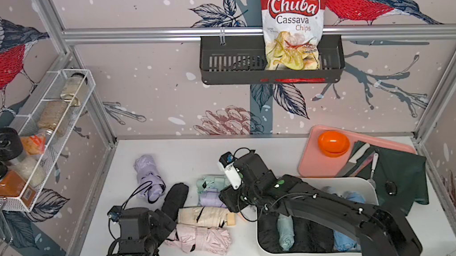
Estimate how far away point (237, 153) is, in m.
0.796
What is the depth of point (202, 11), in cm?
93.5
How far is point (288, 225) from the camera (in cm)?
92.5
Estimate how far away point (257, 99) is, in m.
1.180
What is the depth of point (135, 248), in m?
0.675
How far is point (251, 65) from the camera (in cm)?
106.9
